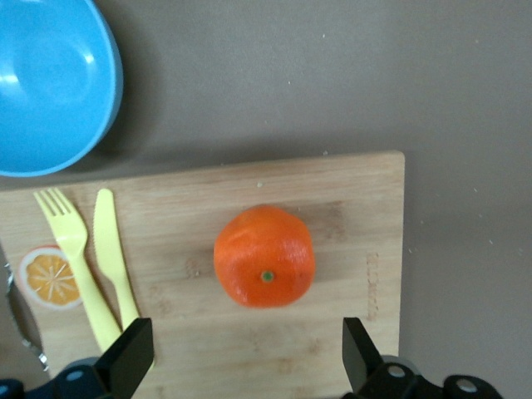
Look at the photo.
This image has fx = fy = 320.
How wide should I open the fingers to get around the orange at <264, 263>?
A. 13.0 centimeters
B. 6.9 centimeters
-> B. 6.9 centimeters
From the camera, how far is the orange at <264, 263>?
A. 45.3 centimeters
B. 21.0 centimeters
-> B. 21.0 centimeters
